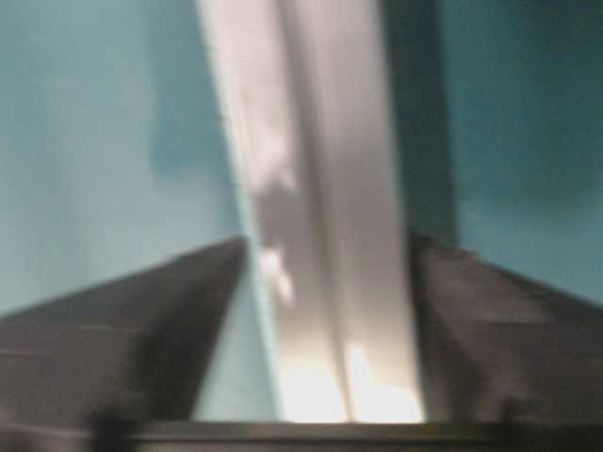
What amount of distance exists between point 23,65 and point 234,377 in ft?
0.359

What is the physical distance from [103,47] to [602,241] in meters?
0.146

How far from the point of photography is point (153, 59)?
0.524 ft

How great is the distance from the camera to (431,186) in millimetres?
168

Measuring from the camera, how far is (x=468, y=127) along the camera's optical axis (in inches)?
6.35

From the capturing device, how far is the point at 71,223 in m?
0.178

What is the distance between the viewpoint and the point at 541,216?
169mm

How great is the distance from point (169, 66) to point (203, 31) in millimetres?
13

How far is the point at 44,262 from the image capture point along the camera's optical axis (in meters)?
0.183

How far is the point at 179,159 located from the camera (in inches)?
6.68

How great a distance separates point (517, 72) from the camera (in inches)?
6.15

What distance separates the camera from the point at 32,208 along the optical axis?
0.579 ft

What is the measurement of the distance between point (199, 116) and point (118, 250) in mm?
47

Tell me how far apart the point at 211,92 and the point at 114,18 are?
30mm

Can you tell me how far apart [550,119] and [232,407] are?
129mm

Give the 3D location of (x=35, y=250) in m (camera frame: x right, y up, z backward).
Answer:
(-0.078, -0.005, -0.181)

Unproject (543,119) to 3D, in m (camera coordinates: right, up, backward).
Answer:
(0.064, 0.030, -0.160)

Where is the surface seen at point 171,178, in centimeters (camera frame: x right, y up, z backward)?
(-3.6, 1.6, -17.2)
